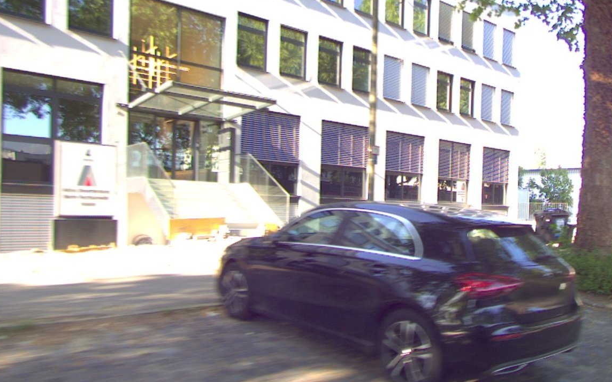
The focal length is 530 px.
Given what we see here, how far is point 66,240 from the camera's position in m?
12.3

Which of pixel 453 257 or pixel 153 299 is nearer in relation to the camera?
pixel 453 257

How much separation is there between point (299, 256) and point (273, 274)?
0.52 meters

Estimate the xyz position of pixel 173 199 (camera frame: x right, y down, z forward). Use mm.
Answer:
(-3654, 232, 15227)

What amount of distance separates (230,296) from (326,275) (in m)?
1.89

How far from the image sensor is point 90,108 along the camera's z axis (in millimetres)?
19849

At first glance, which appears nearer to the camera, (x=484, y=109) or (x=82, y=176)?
(x=82, y=176)

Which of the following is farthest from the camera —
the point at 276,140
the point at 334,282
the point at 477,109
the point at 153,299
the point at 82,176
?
the point at 477,109

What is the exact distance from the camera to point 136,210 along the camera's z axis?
17.9 metres

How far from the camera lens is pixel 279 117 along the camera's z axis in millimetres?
20592

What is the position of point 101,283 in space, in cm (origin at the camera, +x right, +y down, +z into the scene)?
(-276, 123, 745)

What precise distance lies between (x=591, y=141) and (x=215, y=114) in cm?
1294

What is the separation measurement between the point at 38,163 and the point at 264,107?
25.0 ft

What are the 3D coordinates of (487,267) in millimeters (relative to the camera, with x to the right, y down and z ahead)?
(1333, 538, 3770)

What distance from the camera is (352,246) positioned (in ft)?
15.2

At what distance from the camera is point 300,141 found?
69.0 feet

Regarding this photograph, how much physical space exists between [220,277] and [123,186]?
11.6 m

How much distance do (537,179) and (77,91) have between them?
35945mm

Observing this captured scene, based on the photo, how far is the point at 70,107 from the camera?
21.3 meters

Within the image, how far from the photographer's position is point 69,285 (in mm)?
7252

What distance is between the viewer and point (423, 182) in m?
25.1

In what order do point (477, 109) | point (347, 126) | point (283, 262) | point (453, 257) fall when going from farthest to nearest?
point (477, 109) → point (347, 126) → point (283, 262) → point (453, 257)

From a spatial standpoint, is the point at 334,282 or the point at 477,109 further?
the point at 477,109
